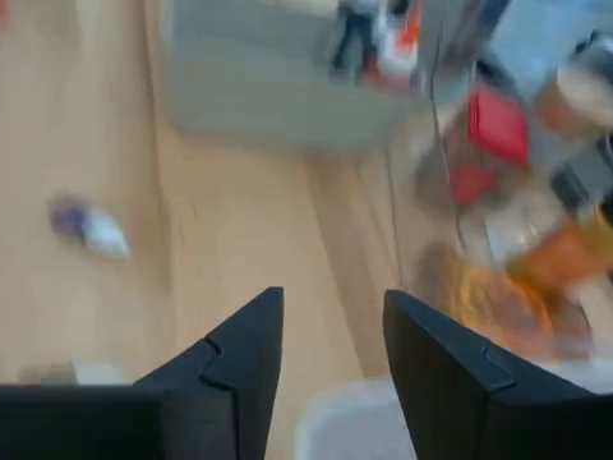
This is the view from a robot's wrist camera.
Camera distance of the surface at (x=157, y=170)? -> 304 millimetres
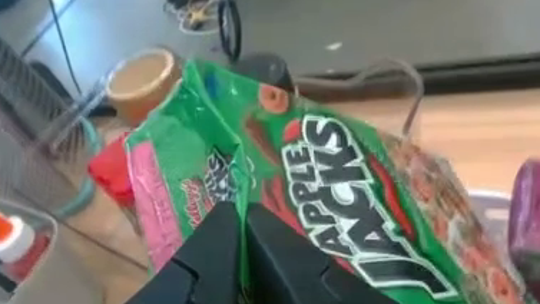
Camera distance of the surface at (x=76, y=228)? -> 419 millimetres
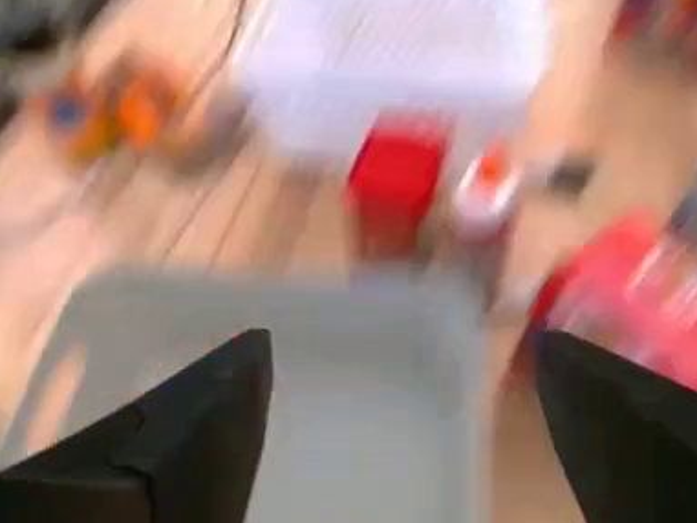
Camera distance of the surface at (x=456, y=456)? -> 300 millimetres
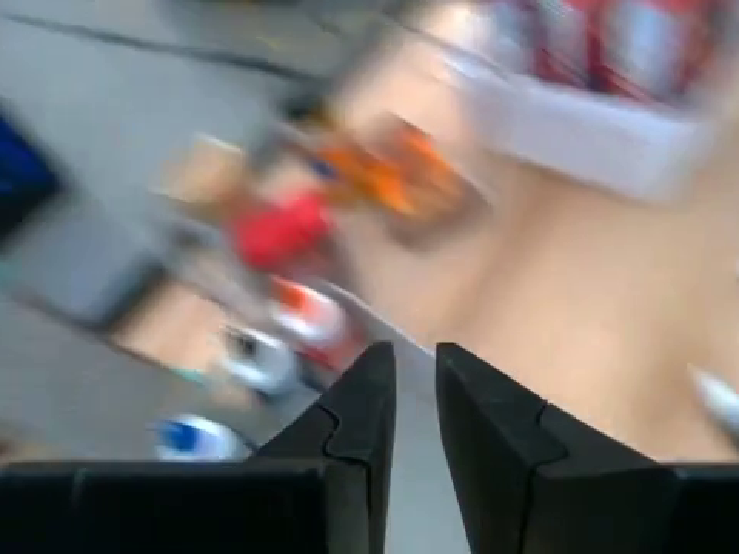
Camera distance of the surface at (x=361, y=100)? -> 545 millimetres
